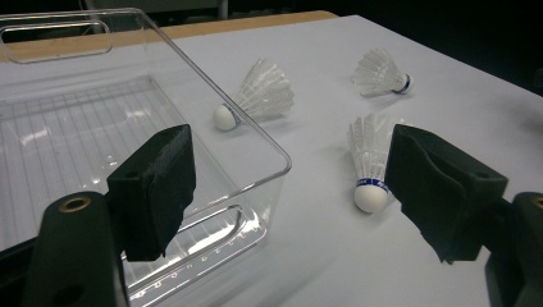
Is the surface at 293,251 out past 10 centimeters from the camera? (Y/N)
Y
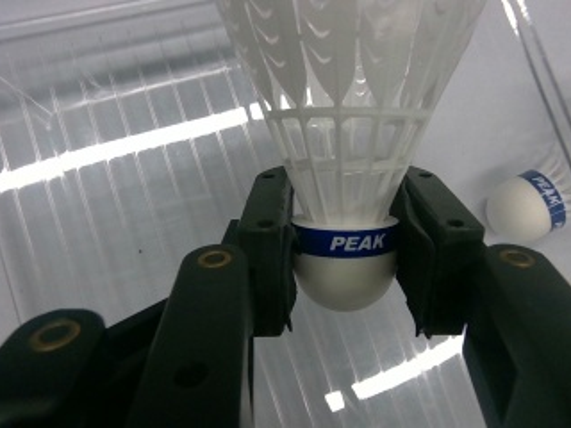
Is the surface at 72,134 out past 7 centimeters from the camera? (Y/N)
Y
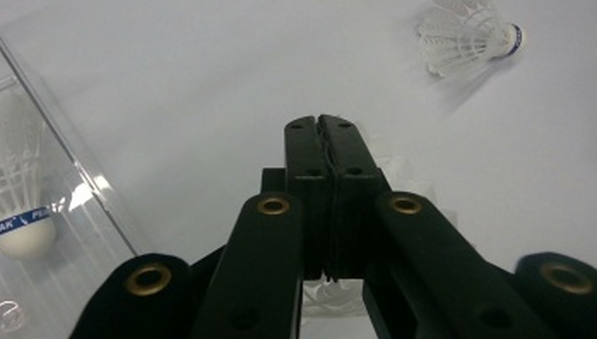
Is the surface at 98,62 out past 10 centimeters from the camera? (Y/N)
Y
